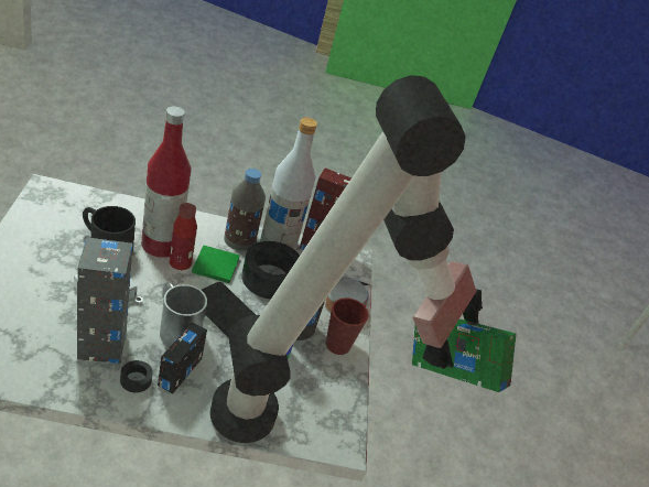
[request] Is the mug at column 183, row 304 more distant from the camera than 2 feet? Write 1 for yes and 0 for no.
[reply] 1
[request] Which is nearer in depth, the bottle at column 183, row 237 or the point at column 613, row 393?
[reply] bottle at column 183, row 237
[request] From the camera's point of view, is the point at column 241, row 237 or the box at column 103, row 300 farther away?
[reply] point at column 241, row 237
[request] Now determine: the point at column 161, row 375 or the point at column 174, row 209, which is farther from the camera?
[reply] point at column 174, row 209
